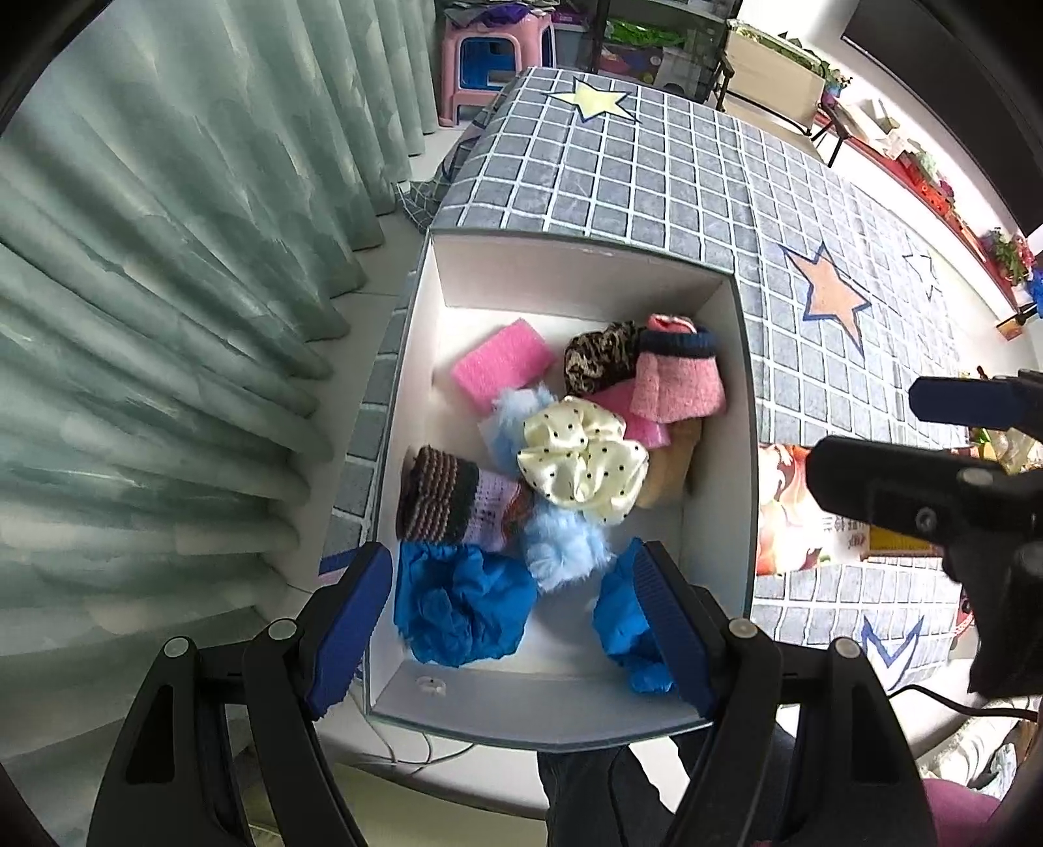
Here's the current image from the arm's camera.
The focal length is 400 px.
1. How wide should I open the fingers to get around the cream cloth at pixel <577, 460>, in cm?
Roughly 7.1cm.
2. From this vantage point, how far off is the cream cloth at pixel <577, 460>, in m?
About 0.207m.
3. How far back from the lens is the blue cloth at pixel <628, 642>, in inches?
About 8.4in from the camera.
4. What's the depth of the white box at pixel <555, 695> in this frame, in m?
Close to 0.218m.
